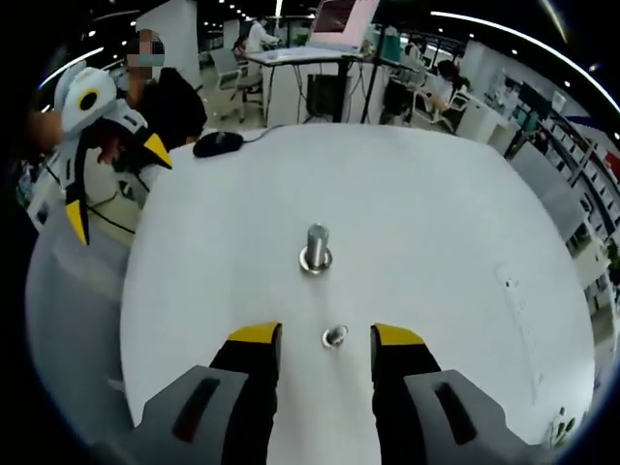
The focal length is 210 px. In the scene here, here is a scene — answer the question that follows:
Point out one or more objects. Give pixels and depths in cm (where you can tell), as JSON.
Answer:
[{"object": "large upright bolt", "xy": [315, 248], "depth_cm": 19.2}, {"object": "black mouse", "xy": [218, 144], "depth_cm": 34.3}, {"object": "small upright bolt", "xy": [334, 335]}]

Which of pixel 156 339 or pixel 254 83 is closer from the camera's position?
pixel 156 339

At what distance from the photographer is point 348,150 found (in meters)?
0.381

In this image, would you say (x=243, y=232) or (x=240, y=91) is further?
(x=240, y=91)

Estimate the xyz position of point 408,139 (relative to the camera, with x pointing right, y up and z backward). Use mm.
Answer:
(231, 247, -447)

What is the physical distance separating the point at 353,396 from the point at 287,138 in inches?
17.62

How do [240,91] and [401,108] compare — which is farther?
[240,91]

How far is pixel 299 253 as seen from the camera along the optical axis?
24.3 cm

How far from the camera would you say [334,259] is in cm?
24.1

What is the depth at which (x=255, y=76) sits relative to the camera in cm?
177.8

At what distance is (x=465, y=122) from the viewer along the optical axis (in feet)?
6.460

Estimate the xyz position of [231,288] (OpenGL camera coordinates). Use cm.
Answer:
(-9.6, -5.7, -21.0)

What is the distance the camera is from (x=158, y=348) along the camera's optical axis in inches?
6.08

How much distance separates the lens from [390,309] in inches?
8.19

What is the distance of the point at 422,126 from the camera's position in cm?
195.6

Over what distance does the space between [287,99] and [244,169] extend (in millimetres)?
1266

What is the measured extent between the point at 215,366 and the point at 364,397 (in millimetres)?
160

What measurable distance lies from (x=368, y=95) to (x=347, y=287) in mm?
1868
